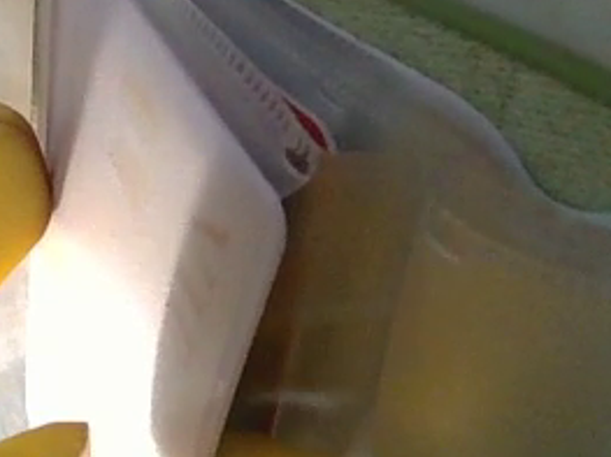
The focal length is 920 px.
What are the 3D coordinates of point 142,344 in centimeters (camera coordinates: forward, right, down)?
(10.2, -1.8, 1.3)

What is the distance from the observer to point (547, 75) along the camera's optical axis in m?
0.07

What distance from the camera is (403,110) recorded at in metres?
0.08

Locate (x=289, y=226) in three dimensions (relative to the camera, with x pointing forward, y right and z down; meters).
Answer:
(0.096, -0.002, 0.000)

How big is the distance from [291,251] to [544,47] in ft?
0.13

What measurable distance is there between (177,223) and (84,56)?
0.03 m

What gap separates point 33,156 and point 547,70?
71 mm

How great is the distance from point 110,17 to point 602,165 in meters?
0.06

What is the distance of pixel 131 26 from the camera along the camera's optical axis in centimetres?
9.4

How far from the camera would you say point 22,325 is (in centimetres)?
17.0

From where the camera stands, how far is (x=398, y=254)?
0.279 feet

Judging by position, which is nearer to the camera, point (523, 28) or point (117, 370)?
point (523, 28)

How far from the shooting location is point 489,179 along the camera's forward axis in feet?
0.24

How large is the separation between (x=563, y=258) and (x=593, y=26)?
0.02m

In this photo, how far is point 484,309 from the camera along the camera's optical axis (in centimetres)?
7.9

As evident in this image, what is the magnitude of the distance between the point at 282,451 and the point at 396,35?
0.126 feet

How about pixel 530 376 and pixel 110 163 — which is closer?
pixel 530 376

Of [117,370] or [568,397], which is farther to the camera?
[117,370]

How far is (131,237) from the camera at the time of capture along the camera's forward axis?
0.10 meters

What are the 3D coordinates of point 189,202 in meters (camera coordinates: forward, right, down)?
(0.089, -0.011, -0.002)

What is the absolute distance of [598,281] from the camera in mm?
70
